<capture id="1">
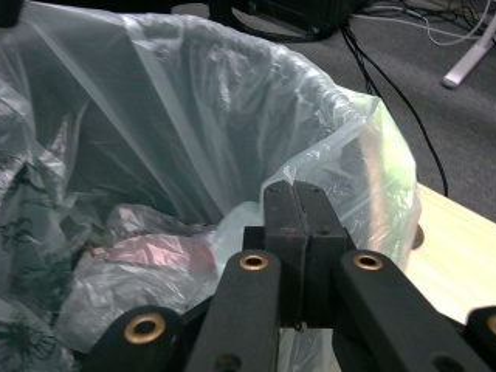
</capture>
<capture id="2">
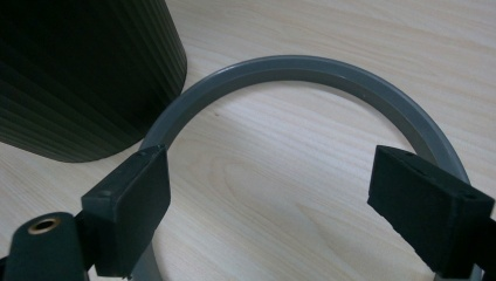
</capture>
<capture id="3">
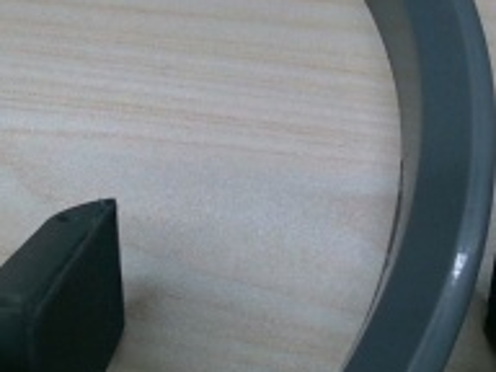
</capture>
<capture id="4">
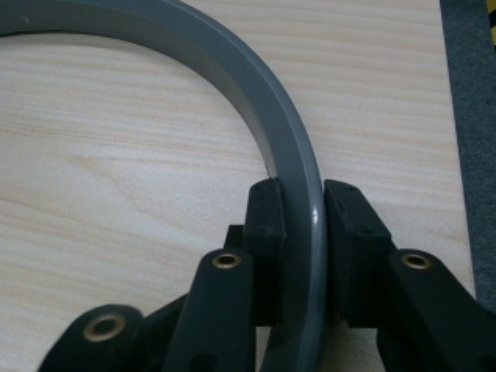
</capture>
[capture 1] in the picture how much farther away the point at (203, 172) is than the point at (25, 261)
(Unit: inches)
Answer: 1.9 inches
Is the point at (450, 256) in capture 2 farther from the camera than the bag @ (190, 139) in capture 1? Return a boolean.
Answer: False
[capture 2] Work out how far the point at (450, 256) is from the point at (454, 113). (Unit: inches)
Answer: 7.9 inches
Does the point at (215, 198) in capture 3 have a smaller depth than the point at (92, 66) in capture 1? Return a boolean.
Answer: True
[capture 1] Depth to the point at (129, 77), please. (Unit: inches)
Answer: 9.5 inches
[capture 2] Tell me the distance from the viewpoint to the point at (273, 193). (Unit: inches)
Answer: 8.1 inches
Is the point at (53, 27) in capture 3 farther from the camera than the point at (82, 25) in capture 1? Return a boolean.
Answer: False
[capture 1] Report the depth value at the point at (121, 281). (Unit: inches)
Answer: 10.1 inches
